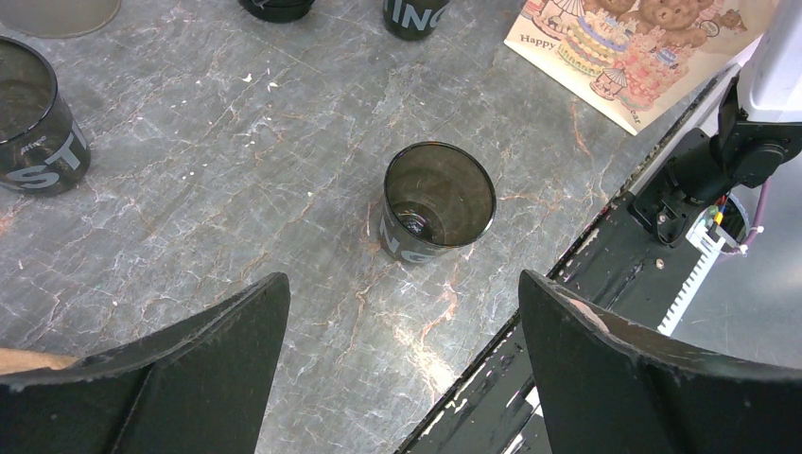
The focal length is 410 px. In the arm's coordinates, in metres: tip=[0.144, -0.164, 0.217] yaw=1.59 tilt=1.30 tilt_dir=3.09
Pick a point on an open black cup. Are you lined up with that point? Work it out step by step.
Open black cup: pixel (438, 203)
Going straight down, the gripper lands at: (343, 349)
Offset right in the image ≈ 0.080 m
Offset up in the image ≈ 0.131 m
Image right, in the arm's axes = (cos(yaw), sin(yaw)) = (cos(1.59), sin(1.59)) = (-0.019, 1.000)
Image up, in the arm's axes = (-sin(yaw), cos(yaw)) = (-1.000, -0.019)
Move = offset right × image right + offset up × image up = 0.080 × (-0.019, 1.000) + 0.131 × (-1.000, -0.019) = (-0.133, 0.078) m
New position = tip + move = (0.144, -0.164) + (-0.133, 0.078) = (0.011, -0.086) m
Distance to move = √((-0.133)² + 0.078²) = 0.154 m
Lined up (within 0.02 m)? 0.154 ≥ 0.02, so no
